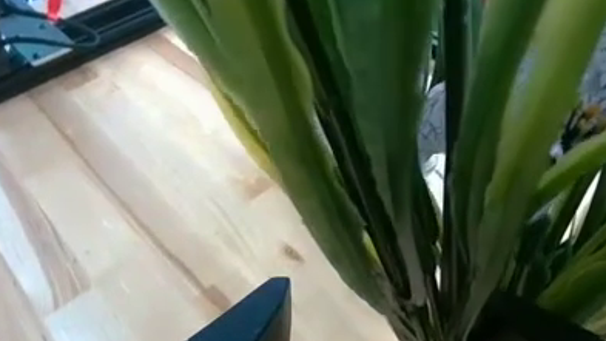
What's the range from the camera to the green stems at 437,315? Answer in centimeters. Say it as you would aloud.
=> ten centimetres
